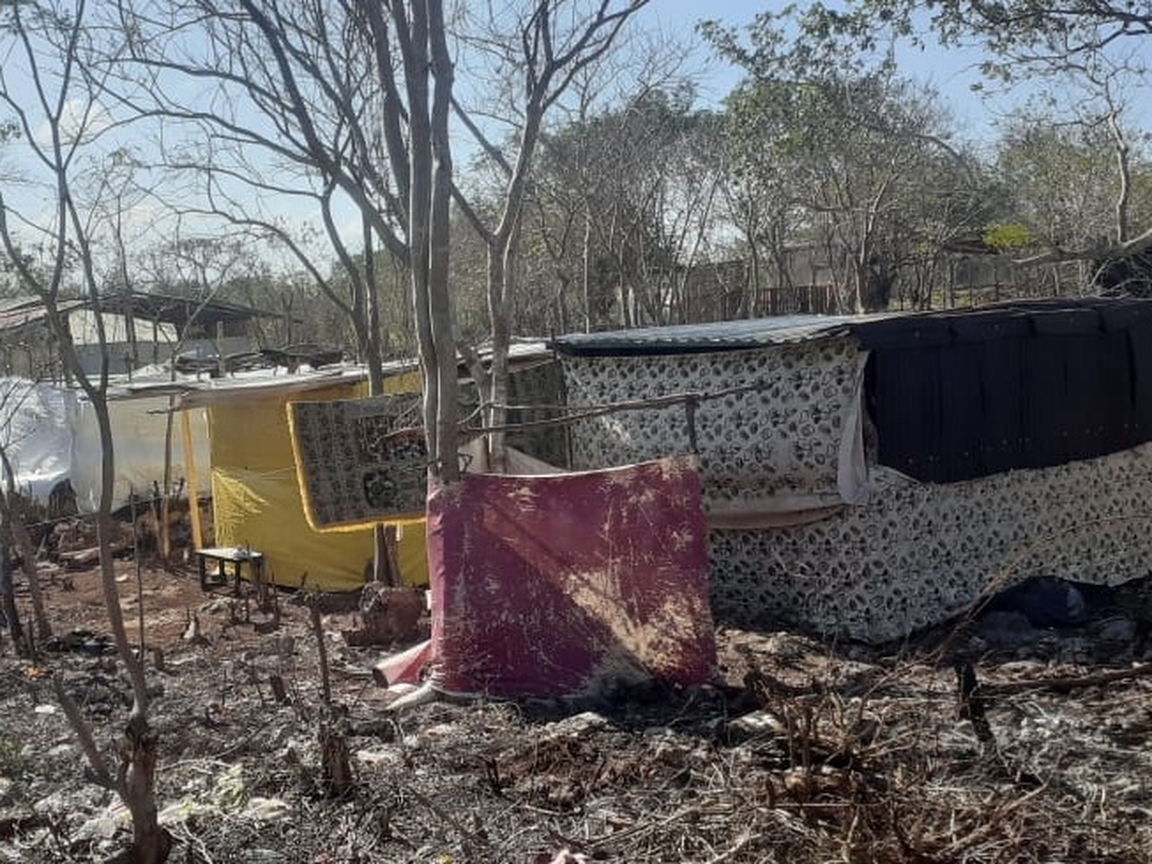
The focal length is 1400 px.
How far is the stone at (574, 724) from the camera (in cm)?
623.0
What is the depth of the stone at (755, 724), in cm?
591.0
